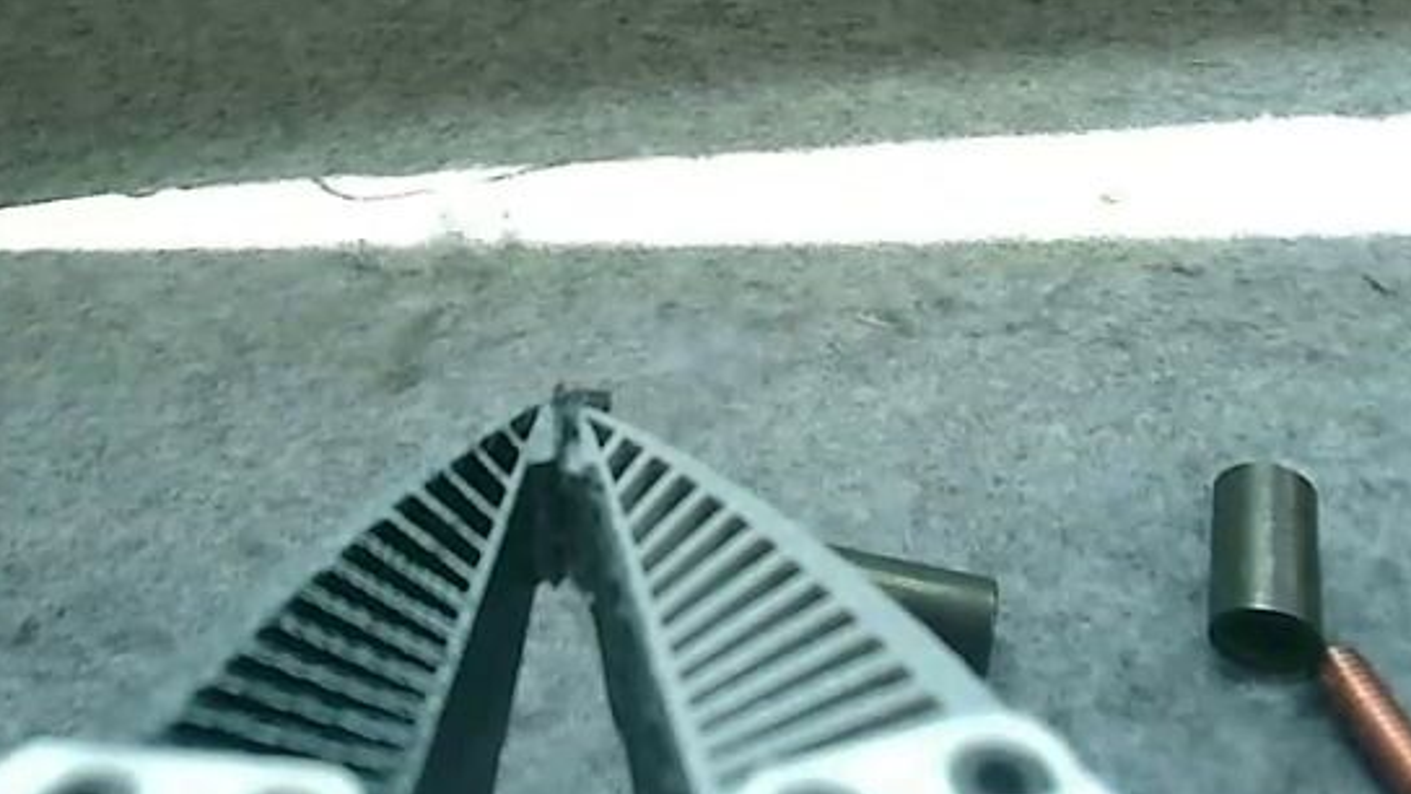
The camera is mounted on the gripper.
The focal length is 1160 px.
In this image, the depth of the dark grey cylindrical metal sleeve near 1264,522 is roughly 21.3 centimetres.
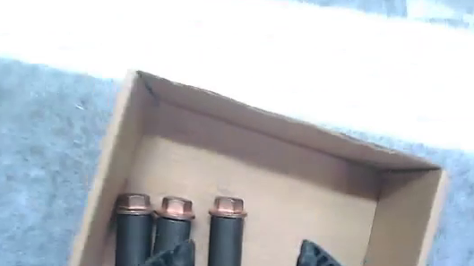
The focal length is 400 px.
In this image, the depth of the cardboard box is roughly 23.1 centimetres.
